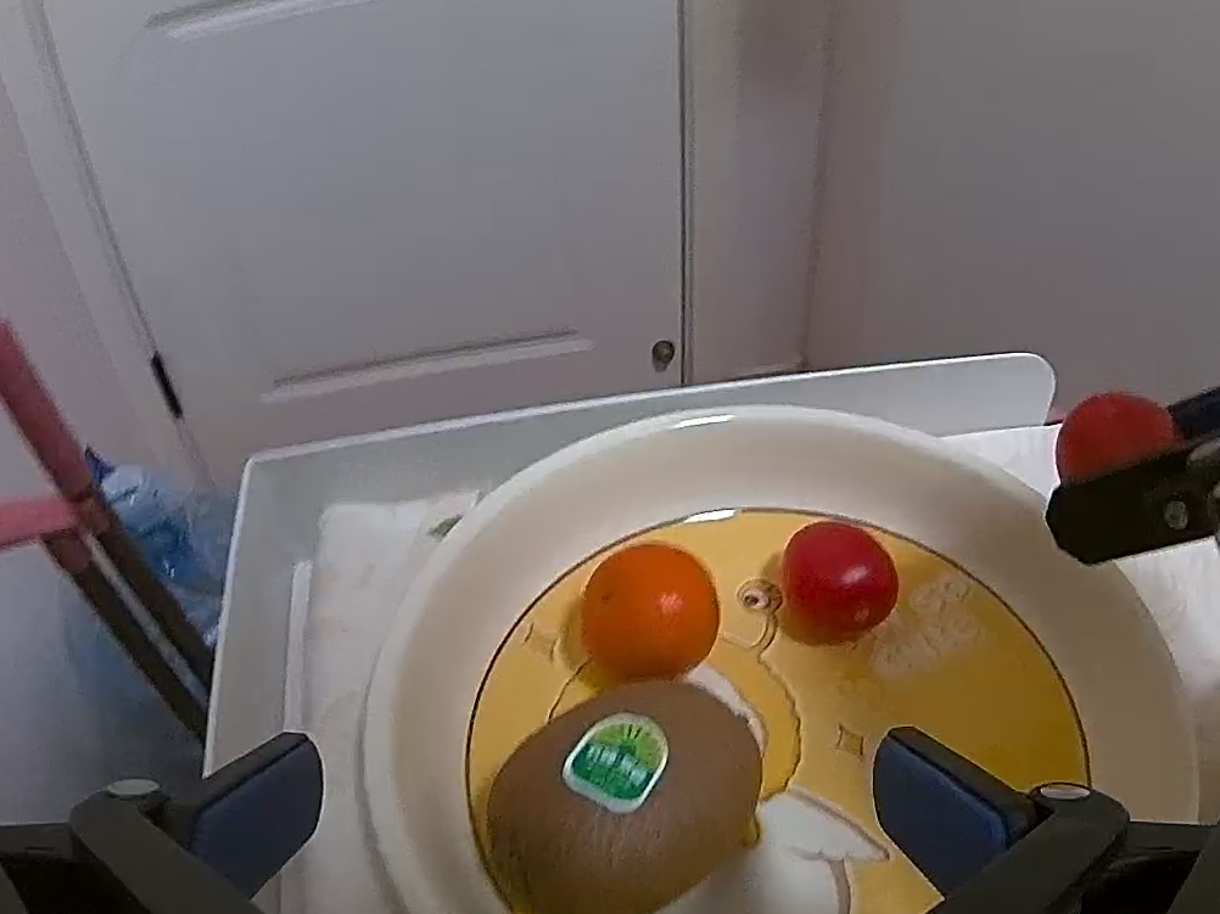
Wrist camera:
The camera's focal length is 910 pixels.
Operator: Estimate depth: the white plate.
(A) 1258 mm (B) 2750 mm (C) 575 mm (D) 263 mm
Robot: D
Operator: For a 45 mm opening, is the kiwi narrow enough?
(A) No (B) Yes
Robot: A
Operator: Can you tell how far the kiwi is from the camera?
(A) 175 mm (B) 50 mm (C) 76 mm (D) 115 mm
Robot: A
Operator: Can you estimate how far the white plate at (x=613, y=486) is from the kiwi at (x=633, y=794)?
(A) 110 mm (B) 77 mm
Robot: A
